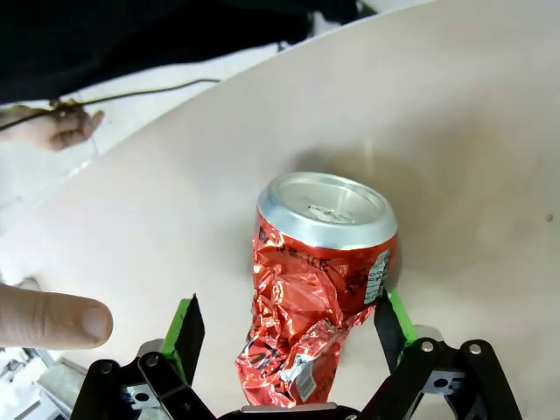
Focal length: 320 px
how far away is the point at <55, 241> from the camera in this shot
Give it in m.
0.283 m

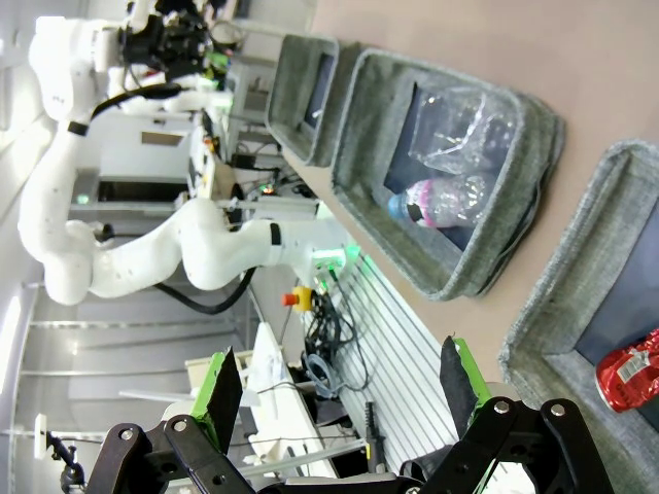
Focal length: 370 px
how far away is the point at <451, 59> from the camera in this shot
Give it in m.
0.430 m

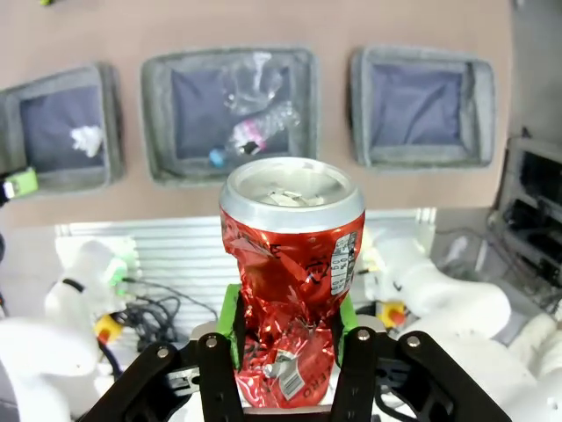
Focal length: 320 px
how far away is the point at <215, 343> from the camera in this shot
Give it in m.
0.103 m

